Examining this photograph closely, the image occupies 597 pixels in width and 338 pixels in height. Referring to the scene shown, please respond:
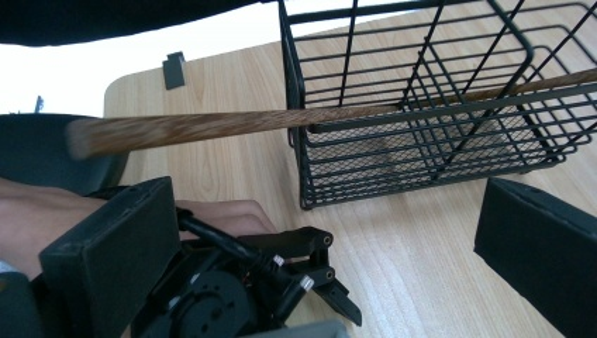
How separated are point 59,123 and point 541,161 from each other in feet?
1.371

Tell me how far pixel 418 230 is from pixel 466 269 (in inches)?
1.69

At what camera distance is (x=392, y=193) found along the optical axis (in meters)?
0.242

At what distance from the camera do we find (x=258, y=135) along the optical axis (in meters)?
0.297

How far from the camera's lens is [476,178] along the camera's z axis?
0.789 ft

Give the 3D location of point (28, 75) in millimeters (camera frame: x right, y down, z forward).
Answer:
(-1025, -360, 1159)

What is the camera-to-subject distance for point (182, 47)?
1166 millimetres

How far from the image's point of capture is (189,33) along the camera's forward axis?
1.136 meters

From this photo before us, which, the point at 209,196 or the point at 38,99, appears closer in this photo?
the point at 209,196

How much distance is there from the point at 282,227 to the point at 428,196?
0.126 meters

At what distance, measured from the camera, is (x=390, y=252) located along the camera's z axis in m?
0.236

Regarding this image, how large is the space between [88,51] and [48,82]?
233 millimetres

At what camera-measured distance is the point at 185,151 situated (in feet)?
0.958

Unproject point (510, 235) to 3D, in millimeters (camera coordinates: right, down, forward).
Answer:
(53, 17, 76)

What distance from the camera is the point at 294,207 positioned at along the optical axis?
26.0cm

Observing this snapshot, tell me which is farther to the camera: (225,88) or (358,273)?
(225,88)
